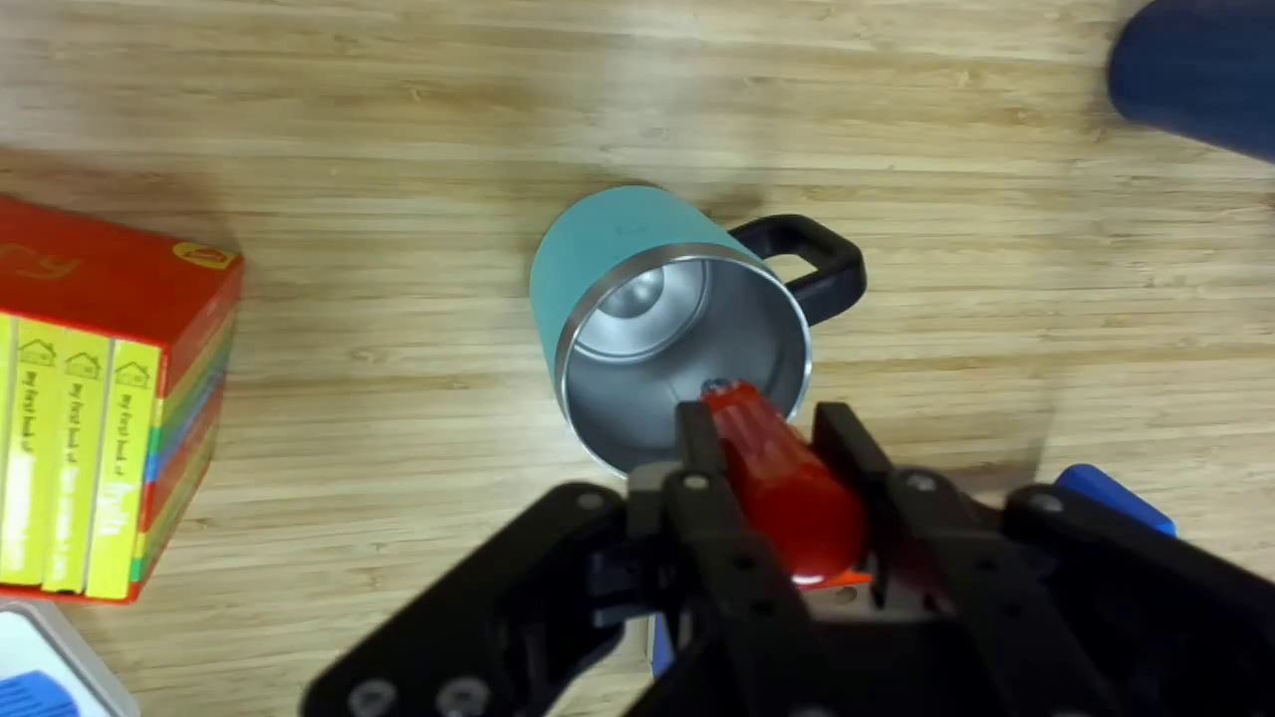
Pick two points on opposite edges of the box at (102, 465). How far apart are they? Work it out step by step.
Physical size ≈ 13.8 cm
Edge pixels: (91, 600), (122, 227)
Apparent size = √((122 - 91)² + (600 - 227)²) = 374 px
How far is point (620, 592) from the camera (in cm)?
12.0
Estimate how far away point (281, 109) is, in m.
0.29
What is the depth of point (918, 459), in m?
0.44
